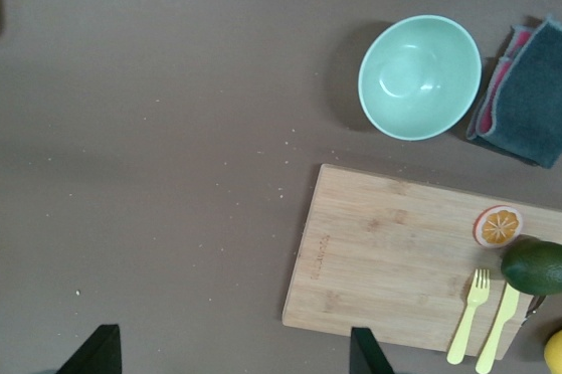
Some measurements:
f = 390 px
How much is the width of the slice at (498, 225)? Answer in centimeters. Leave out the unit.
5.8
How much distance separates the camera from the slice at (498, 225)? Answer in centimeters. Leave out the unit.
47.8
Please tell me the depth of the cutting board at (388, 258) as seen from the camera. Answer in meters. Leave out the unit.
0.503
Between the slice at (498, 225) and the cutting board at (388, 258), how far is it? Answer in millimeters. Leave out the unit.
138
